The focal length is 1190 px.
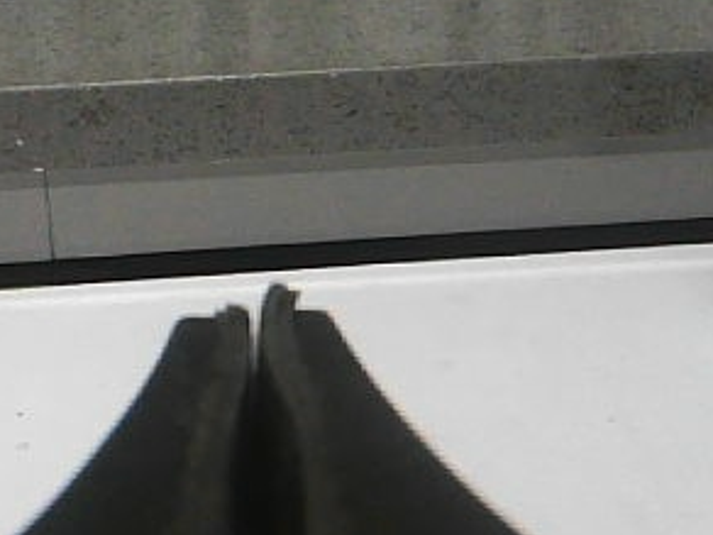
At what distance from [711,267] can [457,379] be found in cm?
14.7

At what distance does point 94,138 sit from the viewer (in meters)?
0.50

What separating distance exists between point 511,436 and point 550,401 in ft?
0.09

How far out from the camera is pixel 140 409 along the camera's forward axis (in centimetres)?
10.1

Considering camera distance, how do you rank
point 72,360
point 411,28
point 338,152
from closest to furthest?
point 72,360 → point 338,152 → point 411,28

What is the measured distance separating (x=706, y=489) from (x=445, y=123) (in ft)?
0.60

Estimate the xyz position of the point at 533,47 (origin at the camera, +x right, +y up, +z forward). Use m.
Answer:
(0.077, 0.096, 0.525)

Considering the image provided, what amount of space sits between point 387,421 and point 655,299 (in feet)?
1.46

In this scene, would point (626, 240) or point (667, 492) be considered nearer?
point (667, 492)

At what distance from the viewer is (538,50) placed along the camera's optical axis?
52.1cm

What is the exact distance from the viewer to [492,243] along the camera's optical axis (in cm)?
56.9

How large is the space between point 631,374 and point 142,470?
0.41 m

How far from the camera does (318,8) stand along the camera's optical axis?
585 millimetres

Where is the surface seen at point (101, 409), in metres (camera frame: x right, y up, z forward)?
(-0.096, -0.053, 0.454)

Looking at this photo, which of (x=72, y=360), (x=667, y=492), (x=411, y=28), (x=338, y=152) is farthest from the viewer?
(x=411, y=28)

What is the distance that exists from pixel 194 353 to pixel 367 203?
1.436 ft

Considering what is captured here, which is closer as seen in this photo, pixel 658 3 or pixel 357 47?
pixel 357 47

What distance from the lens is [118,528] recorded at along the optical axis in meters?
0.08

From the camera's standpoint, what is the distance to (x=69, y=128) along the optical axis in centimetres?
49.6

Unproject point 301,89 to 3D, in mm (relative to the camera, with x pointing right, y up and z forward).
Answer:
(-23, 75, 502)

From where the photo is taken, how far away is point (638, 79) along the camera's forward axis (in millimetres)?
519

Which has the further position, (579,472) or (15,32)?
(15,32)

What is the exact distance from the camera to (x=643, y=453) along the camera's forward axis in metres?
0.44
